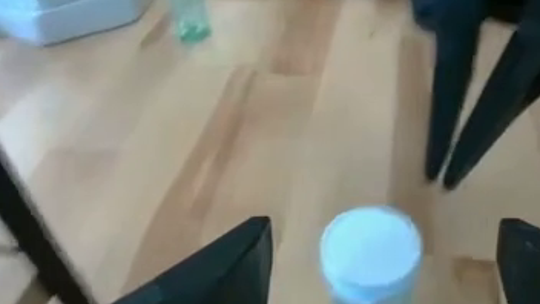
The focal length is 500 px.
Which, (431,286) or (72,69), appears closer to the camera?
(431,286)

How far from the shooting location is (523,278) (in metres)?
0.087

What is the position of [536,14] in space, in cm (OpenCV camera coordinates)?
(8.2, -4.3, 14.3)

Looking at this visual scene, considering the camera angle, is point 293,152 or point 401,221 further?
point 293,152

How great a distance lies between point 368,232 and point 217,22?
27.0cm

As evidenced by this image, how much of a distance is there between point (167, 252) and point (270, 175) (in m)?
0.059

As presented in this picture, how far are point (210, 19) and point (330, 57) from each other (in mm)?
106

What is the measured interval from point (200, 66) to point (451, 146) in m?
0.198

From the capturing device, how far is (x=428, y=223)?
206 mm

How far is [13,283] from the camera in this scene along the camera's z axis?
0.507 ft

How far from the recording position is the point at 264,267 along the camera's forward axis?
9.8 centimetres

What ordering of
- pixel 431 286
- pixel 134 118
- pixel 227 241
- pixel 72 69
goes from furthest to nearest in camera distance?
pixel 72 69 > pixel 134 118 > pixel 431 286 > pixel 227 241

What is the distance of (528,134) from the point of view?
0.787ft

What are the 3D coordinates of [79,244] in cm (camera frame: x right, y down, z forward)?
(-8.0, 3.9, 22.3)

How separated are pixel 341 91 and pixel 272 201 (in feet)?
0.302

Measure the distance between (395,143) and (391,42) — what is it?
0.103 m

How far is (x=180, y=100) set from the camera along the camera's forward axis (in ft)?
0.979

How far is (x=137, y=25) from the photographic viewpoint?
37.7 centimetres

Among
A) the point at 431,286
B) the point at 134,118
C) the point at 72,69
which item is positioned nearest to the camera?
the point at 431,286

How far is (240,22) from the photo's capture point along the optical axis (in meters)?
0.364

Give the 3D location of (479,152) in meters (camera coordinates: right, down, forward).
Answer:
(0.066, 0.000, 0.149)

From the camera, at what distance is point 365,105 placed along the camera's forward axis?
27.4 cm

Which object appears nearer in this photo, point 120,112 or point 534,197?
point 534,197
